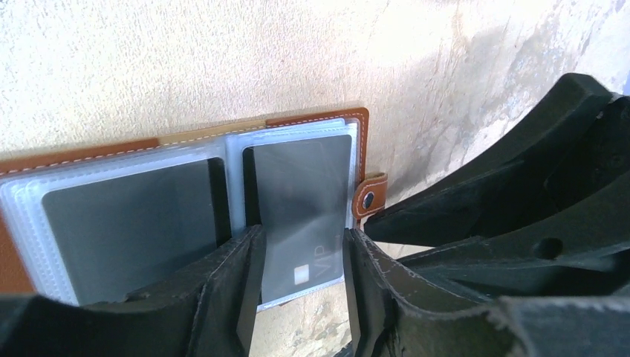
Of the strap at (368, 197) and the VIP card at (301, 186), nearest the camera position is the VIP card.
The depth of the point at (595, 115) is 5.1 inches.
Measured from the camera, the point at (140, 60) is 4.2 inches away.
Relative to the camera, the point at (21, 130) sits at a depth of 3.7 inches.
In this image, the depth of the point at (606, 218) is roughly 4.0 inches.
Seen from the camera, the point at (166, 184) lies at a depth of 4.7 inches.
